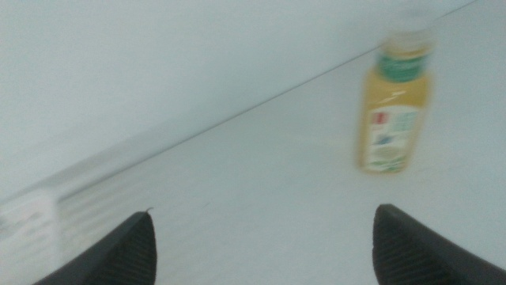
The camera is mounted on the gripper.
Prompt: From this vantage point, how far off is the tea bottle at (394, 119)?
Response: 35 centimeters

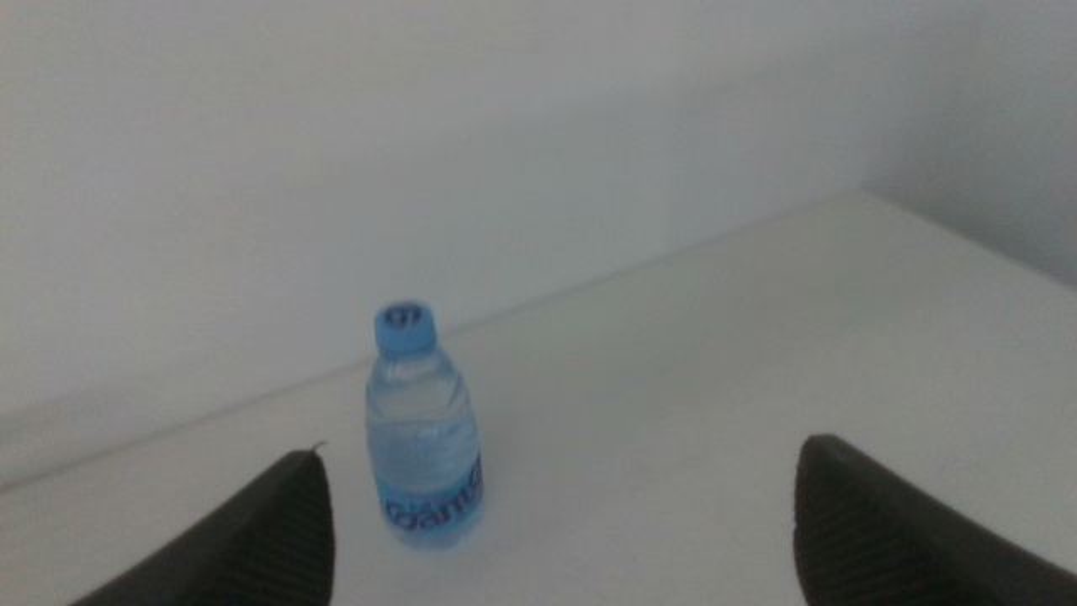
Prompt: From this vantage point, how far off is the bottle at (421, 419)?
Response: 41 centimeters

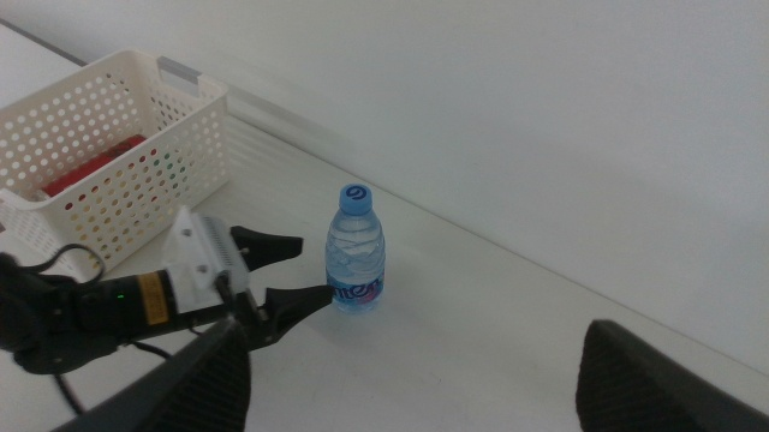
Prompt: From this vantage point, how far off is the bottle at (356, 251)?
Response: 54 centimeters

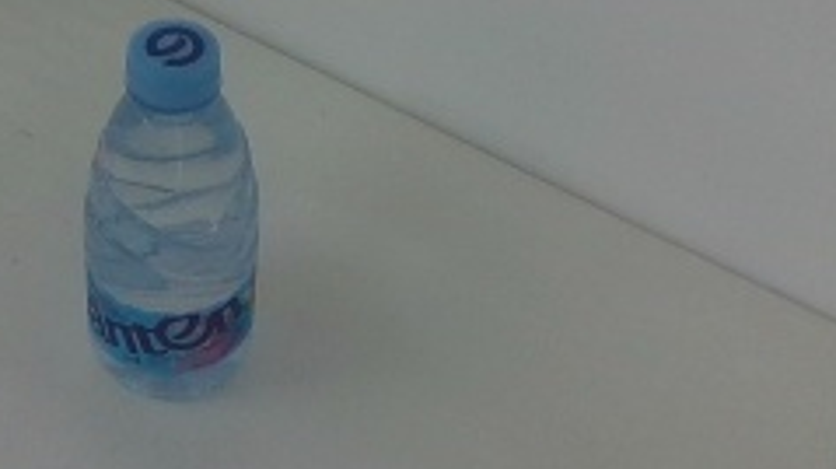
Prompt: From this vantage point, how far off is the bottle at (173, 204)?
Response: 54 centimeters

